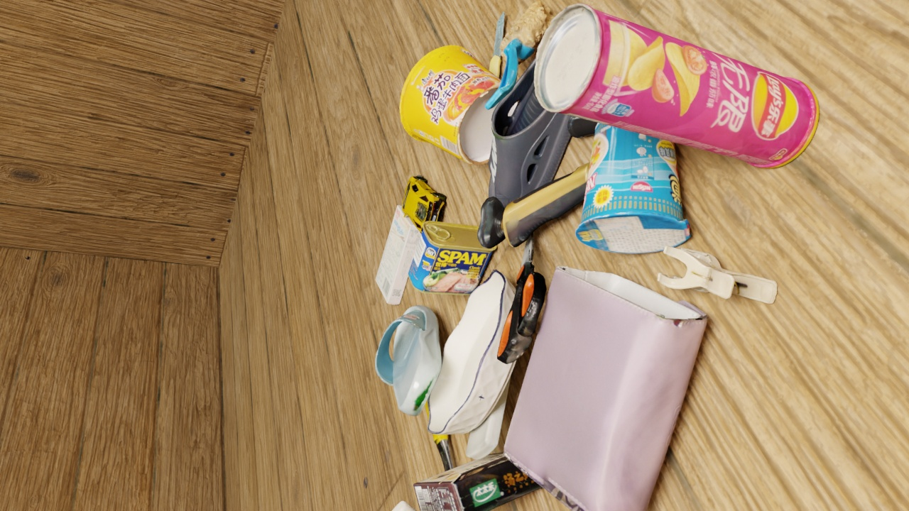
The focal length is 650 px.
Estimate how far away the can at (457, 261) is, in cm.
88.4
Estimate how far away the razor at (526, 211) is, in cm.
73.6
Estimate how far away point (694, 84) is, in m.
0.429
